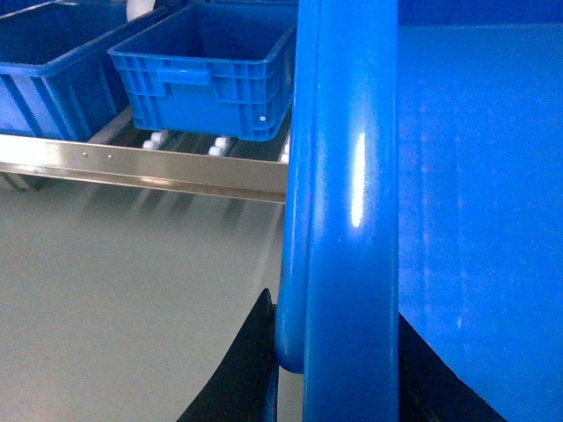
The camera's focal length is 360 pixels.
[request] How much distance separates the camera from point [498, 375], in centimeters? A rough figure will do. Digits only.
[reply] 19
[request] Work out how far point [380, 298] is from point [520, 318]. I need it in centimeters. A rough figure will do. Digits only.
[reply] 19
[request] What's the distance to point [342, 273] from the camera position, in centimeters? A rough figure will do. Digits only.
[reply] 7
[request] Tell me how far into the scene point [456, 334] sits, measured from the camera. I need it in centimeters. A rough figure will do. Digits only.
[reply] 20
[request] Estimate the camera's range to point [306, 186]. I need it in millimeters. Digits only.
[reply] 70
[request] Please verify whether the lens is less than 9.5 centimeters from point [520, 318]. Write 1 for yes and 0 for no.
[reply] 0
